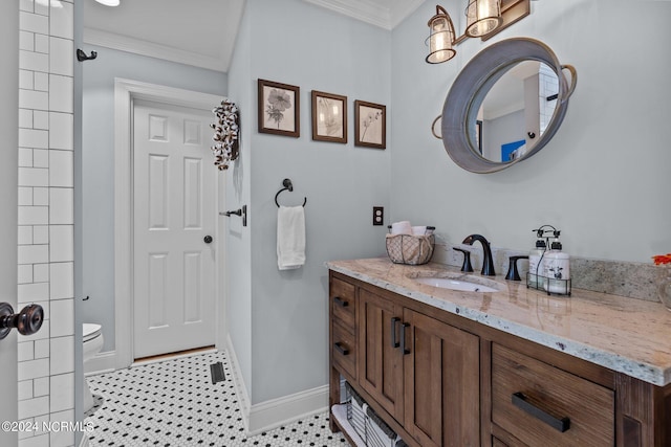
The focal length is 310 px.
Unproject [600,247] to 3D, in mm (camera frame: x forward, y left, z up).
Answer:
(1073, -907, -83)

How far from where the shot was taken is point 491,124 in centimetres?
145

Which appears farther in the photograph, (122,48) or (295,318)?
(122,48)

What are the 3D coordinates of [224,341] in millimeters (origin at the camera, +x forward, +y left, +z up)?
(2715, 959, -1027)

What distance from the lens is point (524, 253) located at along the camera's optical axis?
1287 millimetres

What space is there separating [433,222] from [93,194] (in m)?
2.39

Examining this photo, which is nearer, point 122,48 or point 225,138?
point 225,138

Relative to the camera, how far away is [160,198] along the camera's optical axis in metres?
2.55

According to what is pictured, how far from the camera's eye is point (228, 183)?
101 inches

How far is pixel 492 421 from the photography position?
80cm

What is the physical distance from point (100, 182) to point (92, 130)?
380mm

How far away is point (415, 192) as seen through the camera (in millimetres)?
1895

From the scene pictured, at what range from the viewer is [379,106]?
2043 mm

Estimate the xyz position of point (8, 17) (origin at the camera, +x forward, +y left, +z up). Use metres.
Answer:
(0.63, 0.65, 0.41)

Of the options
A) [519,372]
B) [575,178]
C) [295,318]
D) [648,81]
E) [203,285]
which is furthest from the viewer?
[203,285]

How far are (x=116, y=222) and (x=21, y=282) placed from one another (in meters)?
1.39

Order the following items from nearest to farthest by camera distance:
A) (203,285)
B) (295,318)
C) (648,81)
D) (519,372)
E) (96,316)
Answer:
(519,372)
(648,81)
(295,318)
(96,316)
(203,285)

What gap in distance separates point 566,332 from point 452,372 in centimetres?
37

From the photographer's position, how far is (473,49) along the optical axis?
1521 mm

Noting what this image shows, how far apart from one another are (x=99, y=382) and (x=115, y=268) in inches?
31.0

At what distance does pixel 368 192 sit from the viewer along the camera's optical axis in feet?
6.62

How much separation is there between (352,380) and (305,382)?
1.62ft

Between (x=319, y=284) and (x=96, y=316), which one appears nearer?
(x=319, y=284)
